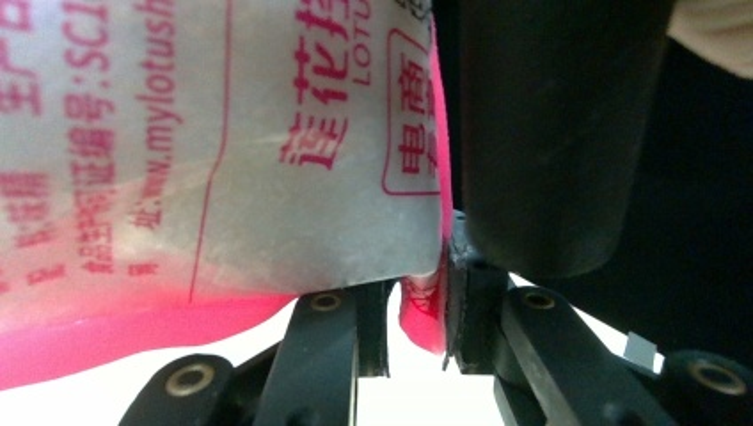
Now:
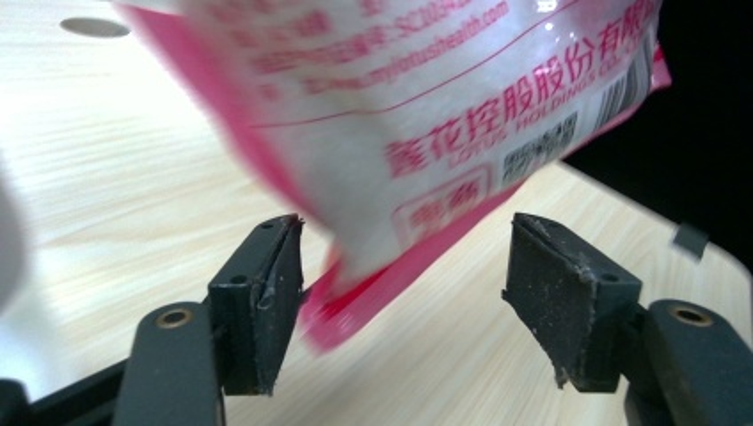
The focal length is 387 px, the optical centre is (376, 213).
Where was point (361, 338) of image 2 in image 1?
out of view
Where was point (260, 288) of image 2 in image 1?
on the gripper
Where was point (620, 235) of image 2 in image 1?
hidden
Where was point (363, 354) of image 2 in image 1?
out of view
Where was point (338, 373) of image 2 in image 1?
out of view
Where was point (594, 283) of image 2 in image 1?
on the gripper
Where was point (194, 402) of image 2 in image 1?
on the gripper
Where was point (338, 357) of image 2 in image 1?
out of view
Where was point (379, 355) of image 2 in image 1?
out of view
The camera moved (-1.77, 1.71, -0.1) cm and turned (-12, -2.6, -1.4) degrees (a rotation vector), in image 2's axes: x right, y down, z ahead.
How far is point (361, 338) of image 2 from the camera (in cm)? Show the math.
Same point in image 1: out of view, so can't triangulate
Estimated depth: about 16.0 cm
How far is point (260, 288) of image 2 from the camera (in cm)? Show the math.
Same point in image 1: it moves with the camera, so can't triangulate
Estimated depth: about 7.2 cm
